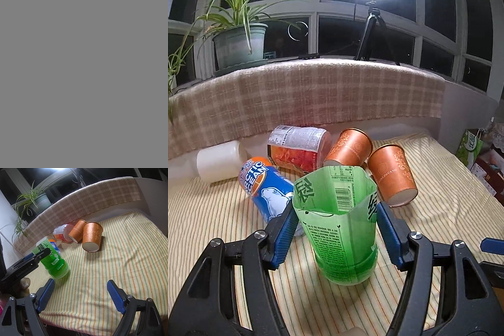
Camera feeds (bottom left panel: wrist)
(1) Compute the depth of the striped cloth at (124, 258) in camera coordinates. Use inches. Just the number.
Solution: 7.5
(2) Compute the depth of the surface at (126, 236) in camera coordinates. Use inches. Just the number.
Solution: 9.3
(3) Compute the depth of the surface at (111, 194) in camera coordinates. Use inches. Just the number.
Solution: 11.1
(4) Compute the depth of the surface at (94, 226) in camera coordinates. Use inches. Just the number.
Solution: 10.0
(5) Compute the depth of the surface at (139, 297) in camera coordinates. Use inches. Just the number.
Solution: 4.4
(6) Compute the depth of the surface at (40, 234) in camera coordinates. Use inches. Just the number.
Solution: 17.2
